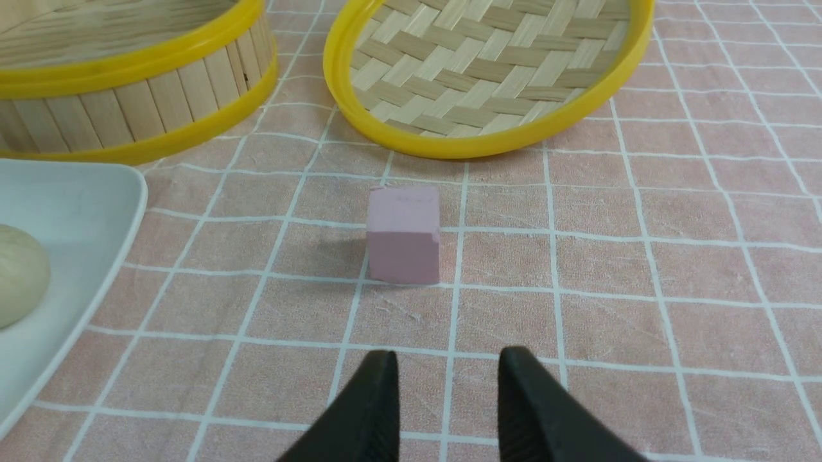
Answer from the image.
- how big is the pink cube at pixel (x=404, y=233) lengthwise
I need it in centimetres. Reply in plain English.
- Taking its longest dimension, the pink cube at pixel (x=404, y=233) measures about 4.7 cm.
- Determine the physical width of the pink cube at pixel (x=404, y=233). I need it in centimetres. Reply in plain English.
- A gripper closing on the pink cube at pixel (x=404, y=233) needs an opening of about 3.4 cm.
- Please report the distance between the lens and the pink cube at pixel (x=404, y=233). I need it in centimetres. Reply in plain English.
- By my estimate, the pink cube at pixel (x=404, y=233) is 26.5 cm from the camera.
